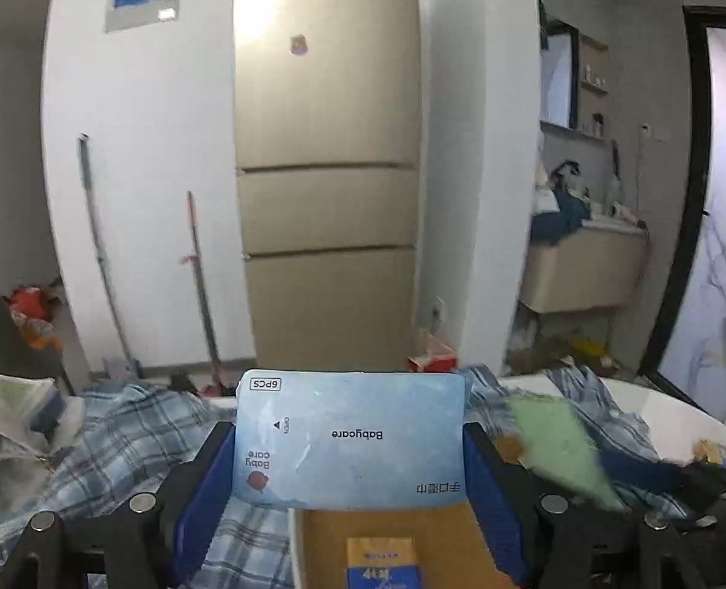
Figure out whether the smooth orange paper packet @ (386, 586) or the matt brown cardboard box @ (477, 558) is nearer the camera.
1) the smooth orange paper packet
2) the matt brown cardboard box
1
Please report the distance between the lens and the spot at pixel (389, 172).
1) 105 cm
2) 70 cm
1
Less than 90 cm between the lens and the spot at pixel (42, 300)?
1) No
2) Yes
1
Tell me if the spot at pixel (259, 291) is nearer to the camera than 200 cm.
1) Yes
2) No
1
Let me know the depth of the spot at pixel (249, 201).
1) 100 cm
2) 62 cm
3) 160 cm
1
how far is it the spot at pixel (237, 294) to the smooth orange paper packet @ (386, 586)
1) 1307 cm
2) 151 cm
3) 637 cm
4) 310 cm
2
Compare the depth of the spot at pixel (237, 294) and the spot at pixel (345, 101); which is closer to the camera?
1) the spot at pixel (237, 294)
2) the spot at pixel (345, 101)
2
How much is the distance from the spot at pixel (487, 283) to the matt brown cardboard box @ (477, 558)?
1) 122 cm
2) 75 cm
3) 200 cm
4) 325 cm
1
